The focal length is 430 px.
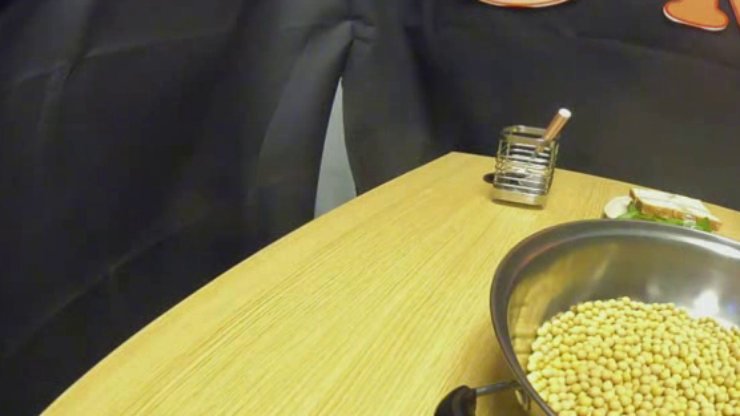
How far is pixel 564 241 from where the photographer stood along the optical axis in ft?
0.887

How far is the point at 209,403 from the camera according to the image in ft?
0.761

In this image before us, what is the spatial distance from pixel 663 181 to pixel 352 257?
0.653 meters

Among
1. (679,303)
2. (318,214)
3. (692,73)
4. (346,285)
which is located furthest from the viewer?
(318,214)

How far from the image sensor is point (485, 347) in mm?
270

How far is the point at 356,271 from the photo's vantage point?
39.1 centimetres

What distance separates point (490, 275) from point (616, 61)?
2.038 feet

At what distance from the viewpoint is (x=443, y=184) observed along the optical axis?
64.4cm

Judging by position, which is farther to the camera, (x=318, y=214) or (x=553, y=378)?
(x=318, y=214)

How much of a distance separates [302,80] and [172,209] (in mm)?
380

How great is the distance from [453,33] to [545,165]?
1.741ft

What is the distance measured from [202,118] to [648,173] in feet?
2.797

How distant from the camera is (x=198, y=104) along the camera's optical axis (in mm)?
723

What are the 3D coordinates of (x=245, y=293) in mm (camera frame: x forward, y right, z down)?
(360, -112, 76)

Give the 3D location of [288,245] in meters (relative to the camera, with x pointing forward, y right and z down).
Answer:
(0.450, -0.088, 0.040)

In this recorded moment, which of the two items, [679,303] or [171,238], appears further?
[171,238]

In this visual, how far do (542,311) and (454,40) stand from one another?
81.2 cm

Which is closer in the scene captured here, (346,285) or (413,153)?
(346,285)

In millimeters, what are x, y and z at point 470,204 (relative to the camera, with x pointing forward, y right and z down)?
(557, 132, -7)

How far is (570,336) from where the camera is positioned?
248mm

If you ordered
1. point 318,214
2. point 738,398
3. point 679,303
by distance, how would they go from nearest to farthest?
point 738,398 < point 679,303 < point 318,214

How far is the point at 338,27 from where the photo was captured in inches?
35.08

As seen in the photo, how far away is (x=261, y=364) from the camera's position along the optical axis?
0.267m
